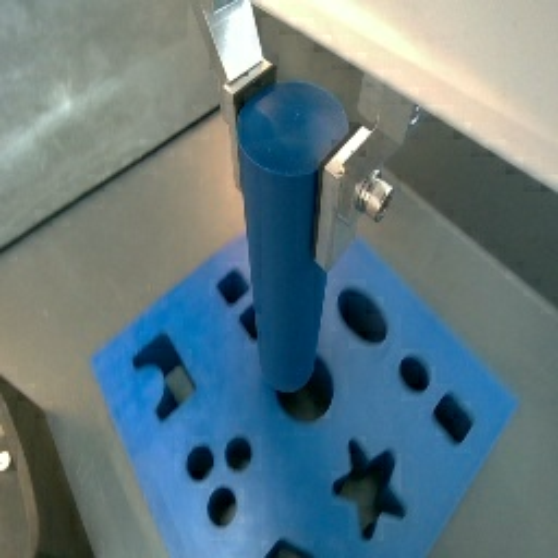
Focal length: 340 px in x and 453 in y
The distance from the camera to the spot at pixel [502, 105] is 68 millimetres.
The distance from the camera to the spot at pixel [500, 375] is 298 millimetres.
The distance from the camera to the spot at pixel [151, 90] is 444 millimetres.
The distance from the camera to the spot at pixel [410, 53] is 77 millimetres.
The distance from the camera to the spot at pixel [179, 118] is 462 millimetres.
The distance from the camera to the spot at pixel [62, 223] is 399 millimetres.
